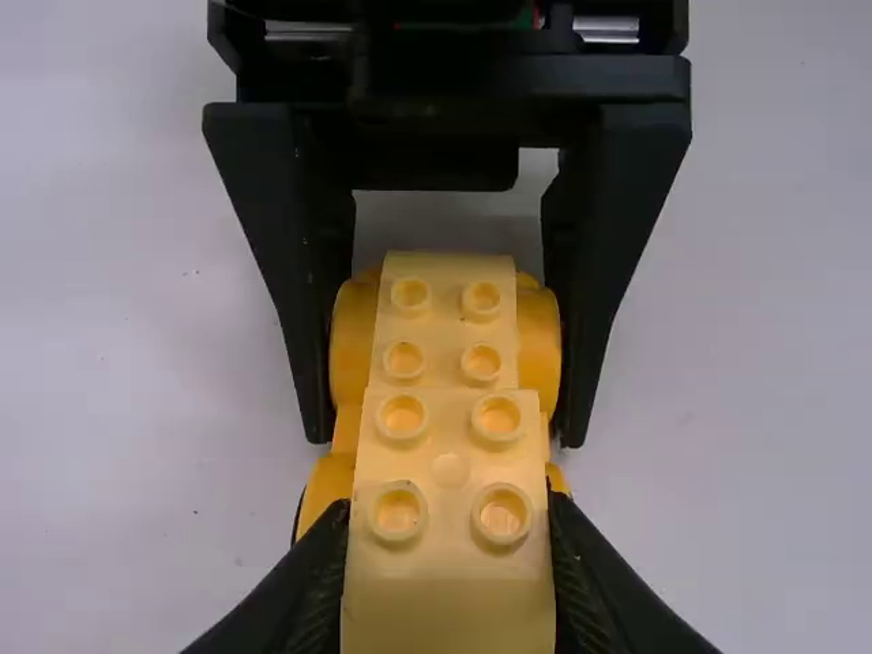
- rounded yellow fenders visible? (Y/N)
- Y
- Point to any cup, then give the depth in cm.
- cup not visible
